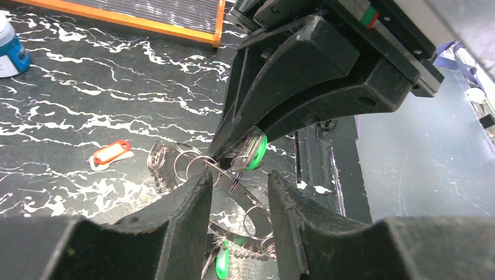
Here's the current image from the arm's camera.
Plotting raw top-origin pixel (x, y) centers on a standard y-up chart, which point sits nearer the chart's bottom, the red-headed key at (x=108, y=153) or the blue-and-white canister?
the blue-and-white canister

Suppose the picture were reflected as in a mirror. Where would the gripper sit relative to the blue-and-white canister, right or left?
left

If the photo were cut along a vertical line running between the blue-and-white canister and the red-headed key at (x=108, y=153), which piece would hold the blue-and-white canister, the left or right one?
left

